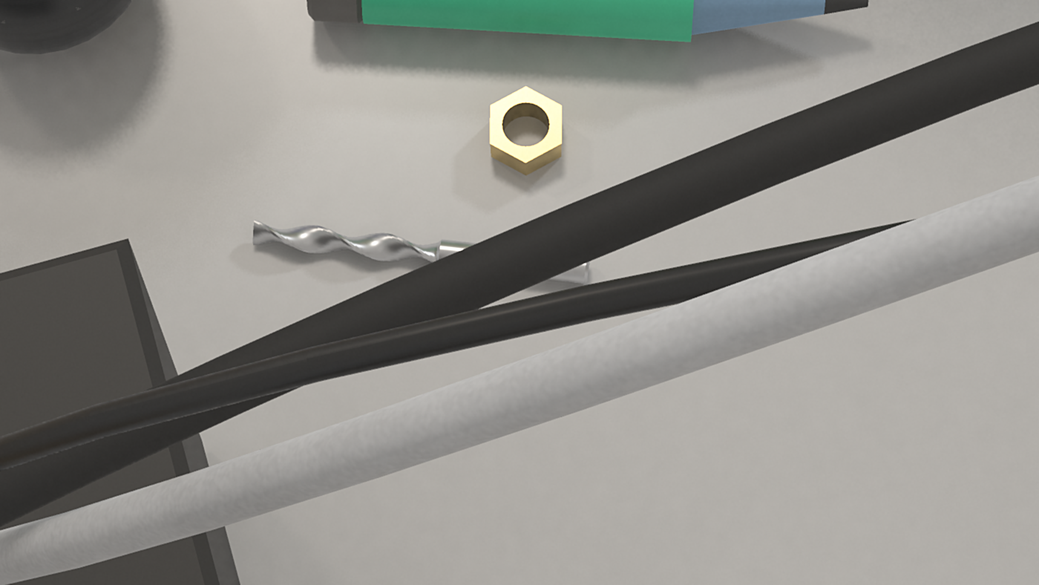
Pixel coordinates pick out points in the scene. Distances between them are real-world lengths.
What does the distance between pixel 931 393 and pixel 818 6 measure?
7.3cm

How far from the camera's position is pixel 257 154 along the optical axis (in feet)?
1.98

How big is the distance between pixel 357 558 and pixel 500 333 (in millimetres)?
256

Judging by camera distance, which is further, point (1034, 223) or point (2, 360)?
point (2, 360)

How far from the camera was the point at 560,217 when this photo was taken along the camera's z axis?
42.4 centimetres

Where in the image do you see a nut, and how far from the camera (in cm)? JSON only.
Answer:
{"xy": [520, 108], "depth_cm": 60.2}

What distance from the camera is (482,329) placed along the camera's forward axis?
0.33m

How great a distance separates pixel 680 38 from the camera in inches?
23.68

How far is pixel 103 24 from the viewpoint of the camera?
0.59 meters

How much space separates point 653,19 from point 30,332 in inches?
6.33

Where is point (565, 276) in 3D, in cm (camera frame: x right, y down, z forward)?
(0.8, -0.3, 59.1)

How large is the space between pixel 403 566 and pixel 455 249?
0.190 ft

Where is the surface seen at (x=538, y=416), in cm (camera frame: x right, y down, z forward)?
(0.2, 1.2, 30.7)

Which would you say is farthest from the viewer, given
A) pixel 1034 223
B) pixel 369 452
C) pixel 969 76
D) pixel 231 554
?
pixel 231 554

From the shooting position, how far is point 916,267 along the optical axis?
0.949 feet

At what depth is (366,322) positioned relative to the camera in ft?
1.38

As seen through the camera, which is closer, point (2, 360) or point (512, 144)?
point (2, 360)

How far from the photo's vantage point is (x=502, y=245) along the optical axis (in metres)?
0.42
